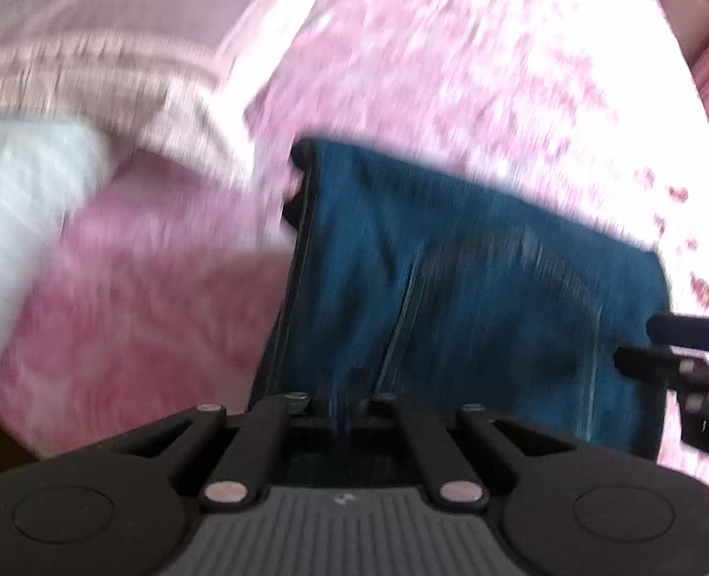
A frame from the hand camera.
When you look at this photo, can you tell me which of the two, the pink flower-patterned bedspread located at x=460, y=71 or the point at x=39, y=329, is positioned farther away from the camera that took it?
Comparing the pink flower-patterned bedspread located at x=460, y=71 with the point at x=39, y=329, the object at greater depth is the pink flower-patterned bedspread located at x=460, y=71.
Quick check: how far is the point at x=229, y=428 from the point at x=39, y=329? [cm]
In the real scene, the point at x=229, y=428 and the point at x=39, y=329 are separated by 35.7 cm, point to point.
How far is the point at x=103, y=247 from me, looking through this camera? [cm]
The range from the camera to the point at x=103, y=247 is 34.8 cm.
